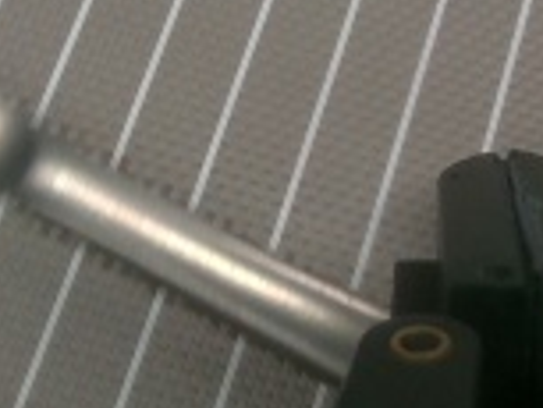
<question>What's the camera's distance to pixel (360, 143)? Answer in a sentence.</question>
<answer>The z-distance from the camera to pixel (360, 143) is 11.5 centimetres.</answer>
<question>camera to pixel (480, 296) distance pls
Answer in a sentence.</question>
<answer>Pixel (480, 296) has a depth from the camera of 7.3 centimetres.</answer>
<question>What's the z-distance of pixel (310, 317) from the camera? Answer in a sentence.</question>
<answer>Pixel (310, 317) sits 10.9 centimetres from the camera.</answer>
